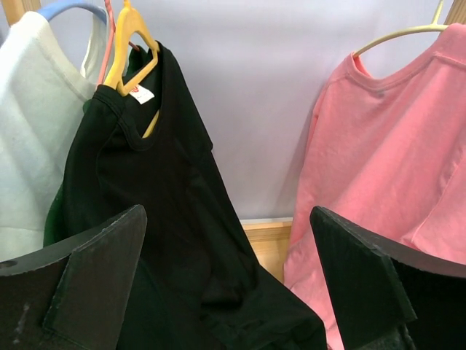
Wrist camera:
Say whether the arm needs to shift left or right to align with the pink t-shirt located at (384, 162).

right

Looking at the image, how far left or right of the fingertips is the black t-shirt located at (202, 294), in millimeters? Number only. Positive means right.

-33

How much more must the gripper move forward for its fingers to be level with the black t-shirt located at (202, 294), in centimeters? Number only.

2.3

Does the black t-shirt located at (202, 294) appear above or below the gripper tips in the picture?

below

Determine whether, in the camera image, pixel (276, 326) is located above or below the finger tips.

below

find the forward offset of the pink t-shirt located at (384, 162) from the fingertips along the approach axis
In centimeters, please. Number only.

19.1

